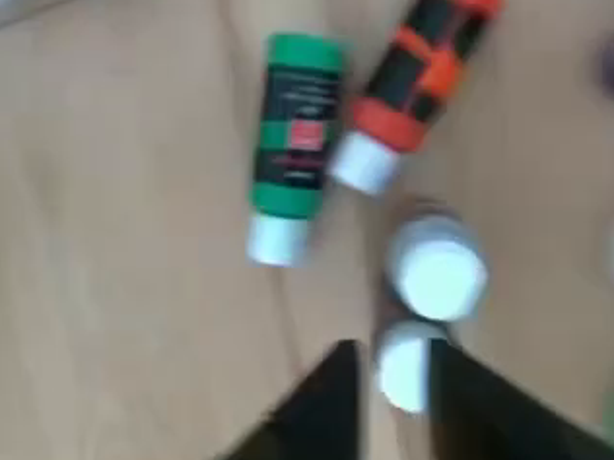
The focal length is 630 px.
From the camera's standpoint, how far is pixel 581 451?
0.07 metres

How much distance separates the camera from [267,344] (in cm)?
31.5

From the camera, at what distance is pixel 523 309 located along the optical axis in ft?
0.98

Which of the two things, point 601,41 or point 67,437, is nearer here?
point 601,41

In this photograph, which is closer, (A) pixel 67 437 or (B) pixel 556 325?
(B) pixel 556 325

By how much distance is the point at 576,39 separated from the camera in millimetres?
276

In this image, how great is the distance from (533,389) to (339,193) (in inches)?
5.38

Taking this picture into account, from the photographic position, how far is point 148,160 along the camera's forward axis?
306 millimetres

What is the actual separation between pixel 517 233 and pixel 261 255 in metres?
0.12

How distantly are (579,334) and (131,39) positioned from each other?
255mm

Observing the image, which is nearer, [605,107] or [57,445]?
[605,107]

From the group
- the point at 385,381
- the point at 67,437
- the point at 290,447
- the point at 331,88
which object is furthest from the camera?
the point at 67,437

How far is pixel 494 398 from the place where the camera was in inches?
3.12

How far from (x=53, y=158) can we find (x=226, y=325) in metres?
0.12

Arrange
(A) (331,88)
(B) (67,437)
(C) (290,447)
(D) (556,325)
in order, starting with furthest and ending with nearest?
1. (B) (67,437)
2. (D) (556,325)
3. (A) (331,88)
4. (C) (290,447)

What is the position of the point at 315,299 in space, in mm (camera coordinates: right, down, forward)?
(5, 34, 308)

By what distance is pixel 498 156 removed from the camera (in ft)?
0.95

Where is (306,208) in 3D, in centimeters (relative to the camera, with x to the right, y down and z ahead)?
(0.0, -0.9, 27.7)

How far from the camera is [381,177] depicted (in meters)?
0.27

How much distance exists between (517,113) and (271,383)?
0.18 metres

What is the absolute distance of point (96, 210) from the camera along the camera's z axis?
0.31 metres

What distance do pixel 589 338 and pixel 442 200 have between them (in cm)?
9.9

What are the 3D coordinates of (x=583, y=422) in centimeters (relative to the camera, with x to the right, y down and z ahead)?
(13.8, 9.6, 30.5)
